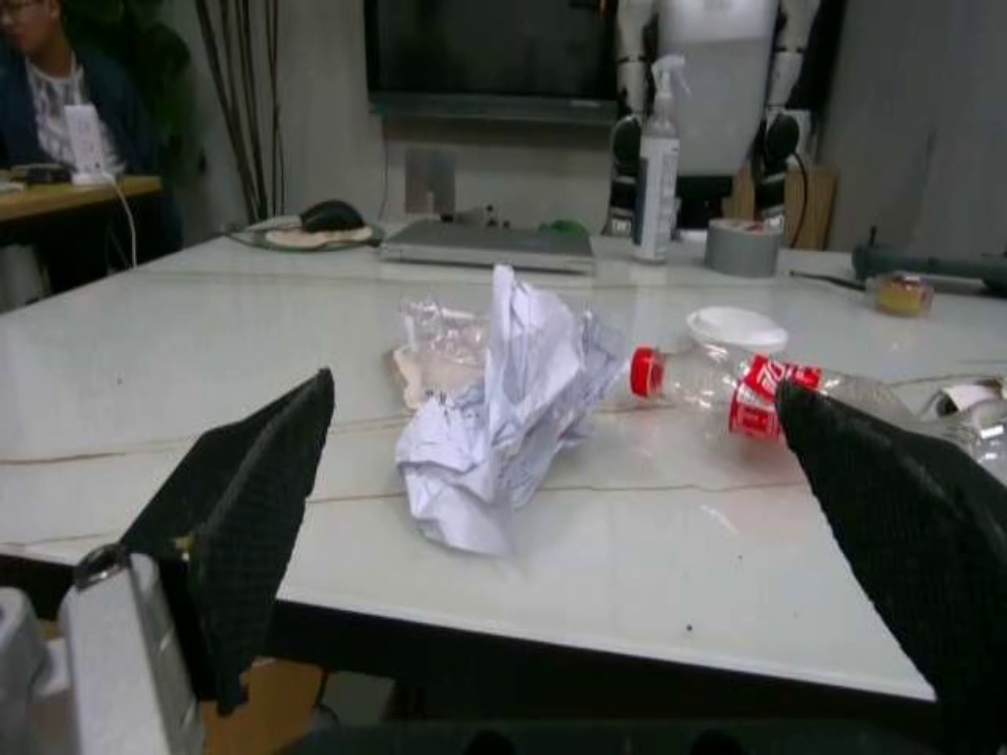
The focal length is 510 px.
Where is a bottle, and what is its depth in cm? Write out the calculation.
Position in the image: (658, 145)
Opposite edges: (641, 156), (679, 160)
Size in pixels = √((679 − 641)² + (160 − 156)²) = 38 px
Real size ≈ 5.4 cm
Depth = focal length × real size ÷ size in pixels = 510 × 5.4 ÷ 38 = 72.5 cm
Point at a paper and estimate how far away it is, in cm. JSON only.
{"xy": [477, 449], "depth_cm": 32.0}
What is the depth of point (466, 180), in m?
2.59
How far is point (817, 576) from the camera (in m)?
0.27
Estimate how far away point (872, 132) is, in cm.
169.4
